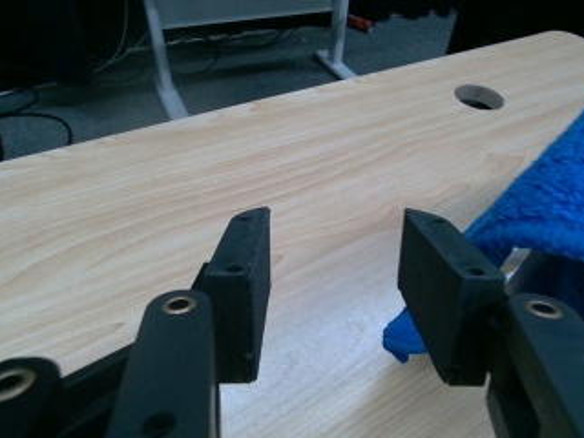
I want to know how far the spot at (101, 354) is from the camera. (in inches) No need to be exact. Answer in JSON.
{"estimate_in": 8}
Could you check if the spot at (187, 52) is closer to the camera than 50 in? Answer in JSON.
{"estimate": false}
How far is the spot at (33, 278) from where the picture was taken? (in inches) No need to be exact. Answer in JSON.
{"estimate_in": 9}
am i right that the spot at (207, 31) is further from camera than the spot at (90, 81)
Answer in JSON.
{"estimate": true}
